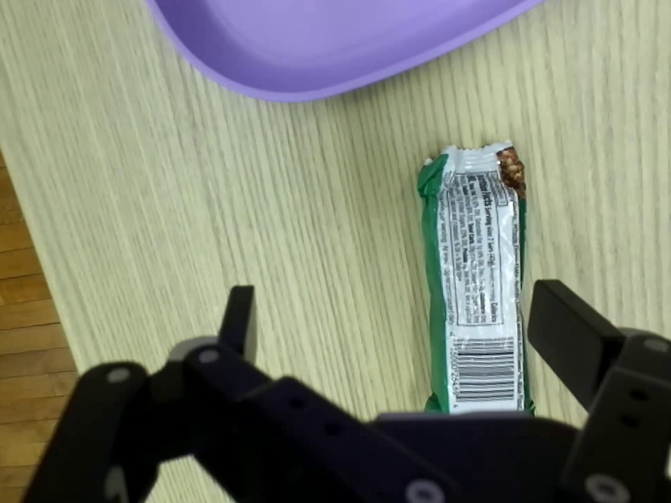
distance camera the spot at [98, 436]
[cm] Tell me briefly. In this image, the depth of the spot at [98, 436] is roughly 9 cm.
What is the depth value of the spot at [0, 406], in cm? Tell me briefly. Looking through the camera, the spot at [0, 406] is about 115 cm away.
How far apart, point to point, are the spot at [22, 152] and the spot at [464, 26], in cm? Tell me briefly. Measured point to point, the spot at [22, 152] and the spot at [464, 26] are 21 cm apart.
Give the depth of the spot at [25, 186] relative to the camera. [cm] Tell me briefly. Relative to the camera, the spot at [25, 186] sits at a depth of 25 cm.
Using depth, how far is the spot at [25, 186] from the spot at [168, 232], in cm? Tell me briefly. Measured in 3D, the distance from the spot at [25, 186] to the spot at [168, 232] is 8 cm.
